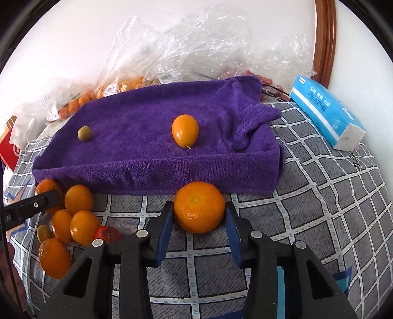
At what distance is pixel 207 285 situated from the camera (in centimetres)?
8.5

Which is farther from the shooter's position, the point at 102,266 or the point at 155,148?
the point at 155,148

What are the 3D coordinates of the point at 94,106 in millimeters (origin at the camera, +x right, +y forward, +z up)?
(-222, 246, 128)

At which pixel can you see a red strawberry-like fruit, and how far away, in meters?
(108,233), 0.097 meters

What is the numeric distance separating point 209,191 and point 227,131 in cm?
10.3

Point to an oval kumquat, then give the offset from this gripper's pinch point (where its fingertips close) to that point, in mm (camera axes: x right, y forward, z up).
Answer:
(185, 131), offset (-16, 33, 76)

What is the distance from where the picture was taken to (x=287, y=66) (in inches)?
10.98

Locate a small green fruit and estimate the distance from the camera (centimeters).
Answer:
[83,133], 18.8 centimeters

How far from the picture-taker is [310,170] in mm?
140

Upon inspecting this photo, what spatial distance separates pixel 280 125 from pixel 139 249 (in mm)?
238

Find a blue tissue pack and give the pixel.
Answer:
[326, 115]

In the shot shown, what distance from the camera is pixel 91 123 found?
0.237 metres

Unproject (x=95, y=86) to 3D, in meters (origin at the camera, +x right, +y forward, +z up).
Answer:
(-0.301, 0.314, 0.232)

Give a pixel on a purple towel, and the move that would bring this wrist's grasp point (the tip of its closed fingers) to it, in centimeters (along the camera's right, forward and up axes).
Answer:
(152, 152), offset (-5.7, 4.4, 5.4)

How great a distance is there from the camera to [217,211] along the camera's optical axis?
99 millimetres

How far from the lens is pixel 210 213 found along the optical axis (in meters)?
0.097

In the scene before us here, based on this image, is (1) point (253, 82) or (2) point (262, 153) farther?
(1) point (253, 82)

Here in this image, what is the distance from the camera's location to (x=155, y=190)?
135mm

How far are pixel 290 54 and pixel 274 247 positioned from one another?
428 mm

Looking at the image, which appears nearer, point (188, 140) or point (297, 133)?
point (188, 140)

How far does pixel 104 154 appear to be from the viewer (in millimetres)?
178

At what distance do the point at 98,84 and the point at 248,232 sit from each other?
1.567 feet
